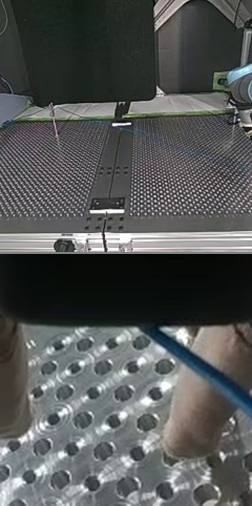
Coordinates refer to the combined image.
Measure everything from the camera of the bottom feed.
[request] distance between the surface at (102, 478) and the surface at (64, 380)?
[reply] That's roughly 5.7 cm.
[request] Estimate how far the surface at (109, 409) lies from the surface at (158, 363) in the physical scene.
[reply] The distance is about 2.8 cm.
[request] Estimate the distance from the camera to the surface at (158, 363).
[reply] Somewhere near 23.9 cm.
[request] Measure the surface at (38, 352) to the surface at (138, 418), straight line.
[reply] Estimated: 7.2 cm.
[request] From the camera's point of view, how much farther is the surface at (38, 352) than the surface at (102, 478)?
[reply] 6.0 cm, approximately.
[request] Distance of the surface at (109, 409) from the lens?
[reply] Roughly 23.1 cm from the viewpoint.
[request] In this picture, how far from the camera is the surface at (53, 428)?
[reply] Around 23.5 cm.
